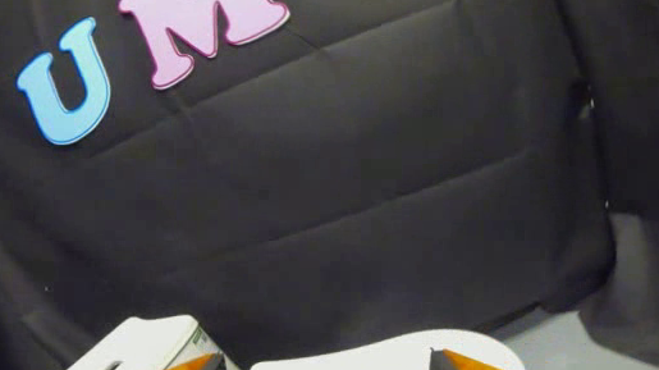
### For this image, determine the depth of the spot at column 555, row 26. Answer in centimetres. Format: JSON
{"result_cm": 76.6}

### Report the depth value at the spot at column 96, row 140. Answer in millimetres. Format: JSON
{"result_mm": 941}

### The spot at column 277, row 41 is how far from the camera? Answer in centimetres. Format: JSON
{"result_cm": 83.9}

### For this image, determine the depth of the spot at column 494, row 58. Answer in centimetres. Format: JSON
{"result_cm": 79.1}

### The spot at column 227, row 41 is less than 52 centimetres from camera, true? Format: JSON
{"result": false}

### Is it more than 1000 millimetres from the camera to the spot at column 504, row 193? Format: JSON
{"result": false}

